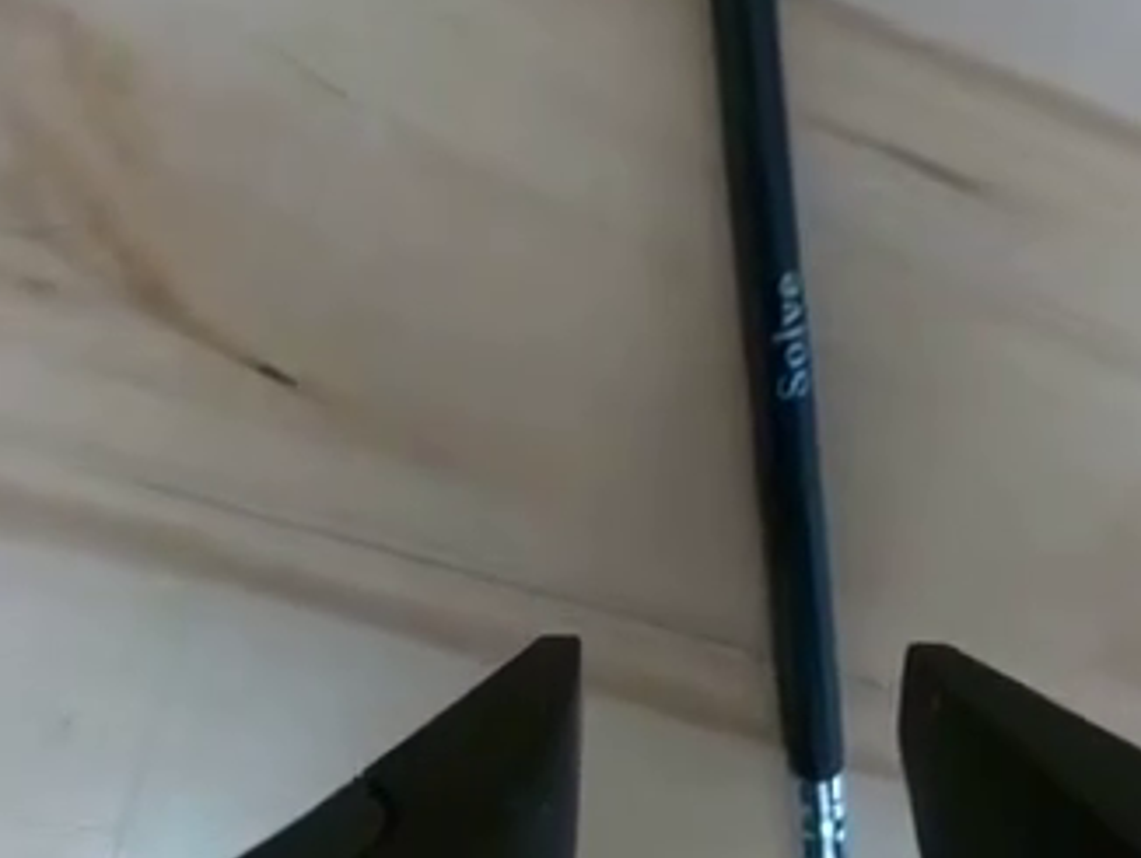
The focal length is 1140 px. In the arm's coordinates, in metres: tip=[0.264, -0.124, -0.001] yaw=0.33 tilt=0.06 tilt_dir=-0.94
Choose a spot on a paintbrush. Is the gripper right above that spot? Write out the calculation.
Paintbrush: at (775, 453)
Where the gripper would land: (737, 628)
Error right in the picture ≈ 0.003 m
Error up in the picture ≈ 0.020 m
Picture right, in the arm's axes = (cos(yaw), sin(yaw)) = (cos(0.33), sin(0.33)) = (0.946, 0.324)
Picture up, in the arm's axes = (-sin(yaw), cos(yaw)) = (-0.324, 0.946)
Move = error right · picture right + error up · picture up = 0.003 · (0.946, 0.324) + 0.020 · (-0.324, 0.946) = (-0.004, 0.020) m
Goal = tip + move = (0.264, -0.124) + (-0.004, 0.020) = (0.260, -0.104) m
Distance to move = √((-0.004)² + 0.020²) = 0.02040 m
Lined up (within 0.02 m)? 0.02040 ≥ 0.02, so no
